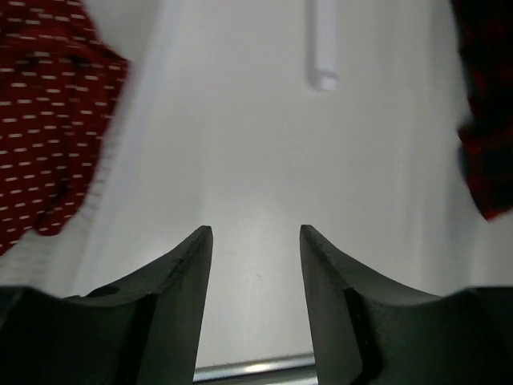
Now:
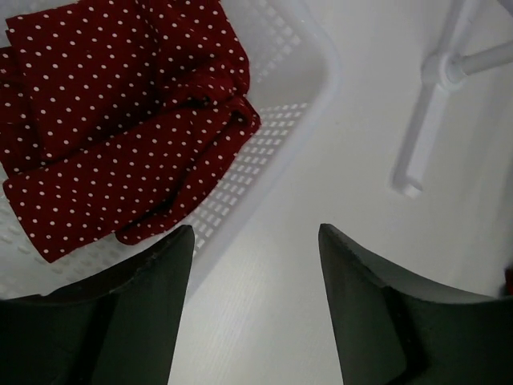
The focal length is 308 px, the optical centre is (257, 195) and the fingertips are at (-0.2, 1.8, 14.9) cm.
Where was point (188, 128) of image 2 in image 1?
[36, 93]
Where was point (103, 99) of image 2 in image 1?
out of view
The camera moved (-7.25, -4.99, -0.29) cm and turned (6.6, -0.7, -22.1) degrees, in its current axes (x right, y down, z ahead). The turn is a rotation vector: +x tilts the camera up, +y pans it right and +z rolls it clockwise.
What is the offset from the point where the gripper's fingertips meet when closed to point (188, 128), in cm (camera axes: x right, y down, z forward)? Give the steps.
Match in image 1: (36, 93)
Lens distortion: small
With the camera's turn undone = (36, 93) rotated by (-6.6, 0.7, 22.1) degrees = (96, 61)
Parallax in x = 96 - 188 = -92 px
Pixels from centre = 96 - 257 = -161 px
Depth = (focal length * move right - pixels from centre * move ahead) / parallax = (308 * (-7.25) - (-161) * (-0.29)) / (-92) = (-2233 - 46.69) / (-92) = -2279.69 / (-92) = 24.8 cm
Right of the camera = (x - centre x) * depth / focal length = (188 - 257) * 24.8 / 308 = -5.6 cm
Down from the camera = (y - centre y) * depth / focal length = (128 - 195) * 24.8 / 308 = -5.4 cm
Offset = (right, down, depth) - fingertips = (-5.6, -5.4, 24.8) - (-0.2, 1.8, 14.9) = (-5.4, -7.2, 9.9) cm
Would the fingertips close on that exact spot? no
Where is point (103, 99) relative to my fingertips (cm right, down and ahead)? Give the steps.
Match in image 1: out of view, so can't triangulate
Depth by eye ~ 25.8 cm
Right of the camera ~ -13.0 cm
Down from the camera ~ -8.2 cm
Offset = (right, down, depth) - fingertips = (-13.0, -8.2, 25.8) - (-0.2, 1.8, 14.9) = (-12.8, -10.0, 10.9) cm
Would the fingertips close on that exact spot? no
